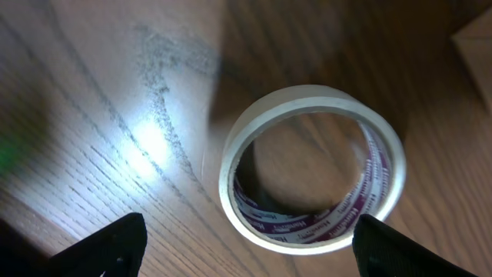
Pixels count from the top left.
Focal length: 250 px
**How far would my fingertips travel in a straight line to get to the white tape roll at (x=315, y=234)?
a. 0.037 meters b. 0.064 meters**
b.

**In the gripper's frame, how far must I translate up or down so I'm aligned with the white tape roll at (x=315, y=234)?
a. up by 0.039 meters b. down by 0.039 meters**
b.

